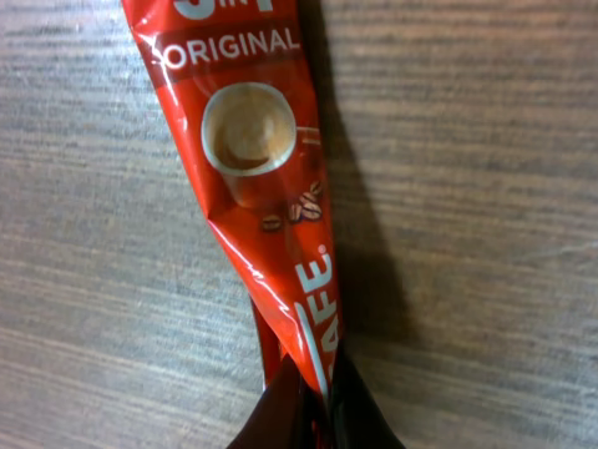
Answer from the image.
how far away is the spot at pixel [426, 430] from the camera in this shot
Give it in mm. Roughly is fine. 94 millimetres.
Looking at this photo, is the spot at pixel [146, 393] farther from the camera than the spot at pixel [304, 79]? Yep.
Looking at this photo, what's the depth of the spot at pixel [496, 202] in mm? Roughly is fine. 77 millimetres.
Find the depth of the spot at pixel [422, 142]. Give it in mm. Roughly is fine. 79 millimetres.
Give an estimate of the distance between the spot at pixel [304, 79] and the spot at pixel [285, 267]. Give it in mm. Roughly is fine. 37 millimetres.
